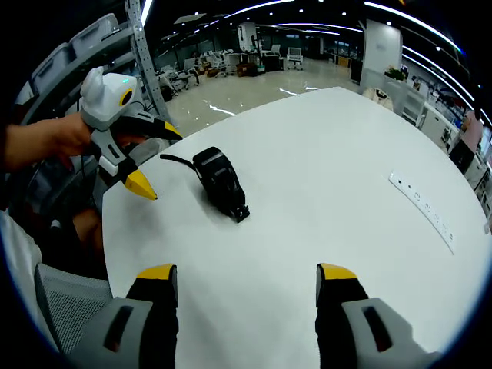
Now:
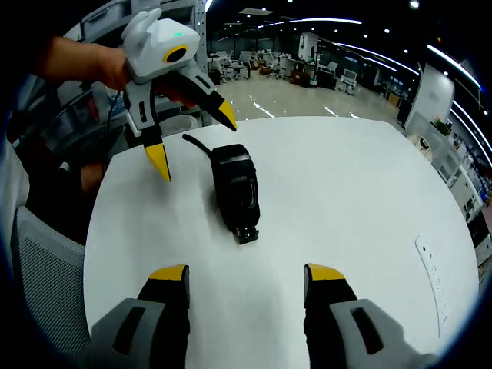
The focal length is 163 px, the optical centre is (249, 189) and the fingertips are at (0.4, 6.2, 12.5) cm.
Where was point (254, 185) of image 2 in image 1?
[232, 172]
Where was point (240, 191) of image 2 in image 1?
[224, 180]
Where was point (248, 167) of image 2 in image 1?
[224, 160]
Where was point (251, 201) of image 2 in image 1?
[234, 185]
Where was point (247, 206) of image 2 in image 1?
[232, 190]
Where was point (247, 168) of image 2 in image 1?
[224, 162]
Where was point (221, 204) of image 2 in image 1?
[212, 196]
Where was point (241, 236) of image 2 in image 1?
[236, 216]
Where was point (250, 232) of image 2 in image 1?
[242, 210]
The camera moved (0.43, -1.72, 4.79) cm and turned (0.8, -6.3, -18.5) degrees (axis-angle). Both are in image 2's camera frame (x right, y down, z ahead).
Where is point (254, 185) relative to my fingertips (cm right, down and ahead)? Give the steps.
Match in image 1: (232, 172)
Lens distortion: too large to triangulate
Depth ≈ 17.2 cm
Right of the camera = (x − centre x) × depth / focal length = (254 − 249) × 17.2 / 163 = 0.5 cm
Down from the camera = (y − centre y) × depth / focal length = (185 − 189) × 17.2 / 163 = -0.4 cm
Offset = (right, down, depth) − fingertips = (0.5, -0.4, 17.2) − (0.4, 6.2, 12.5) = (0.1, -6.6, 4.7) cm
If I closed now, would that point be between the fingertips? no
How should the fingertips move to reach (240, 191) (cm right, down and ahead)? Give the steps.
Match in image 1: (224, 180)
Lens distortion: small
Without the rotation = (224, 180) rotated by (-0.8, 6.3, 18.5) degrees = (246, 178)
Disparity in y = 178 − 191 = -13 px
Pixels from centre = 178 − 189 = -11 px
Depth = (focal length × move down − pixels from centre × move ahead) / disparity = (163 × (-1.72) − (-11) × 4.79) / (-13) = (-280.36 − (-52.69)) / (-13) = -227.67 / (-13) = 17.5 cm
Right of the camera = (x − centre x) × depth / focal length = (240 − 249) × 17.5 / 163 = -1.0 cm
Down from the camera = (y − centre y) × depth / focal length = (191 − 189) × 17.5 / 163 = 0.2 cm
Offset = (right, down, depth) − fingertips = (-1.0, 0.2, 17.5) − (0.4, 6.2, 12.5) = (-1.4, -6.0, 5.0) cm
If I closed now, would that point be between the fingertips? no
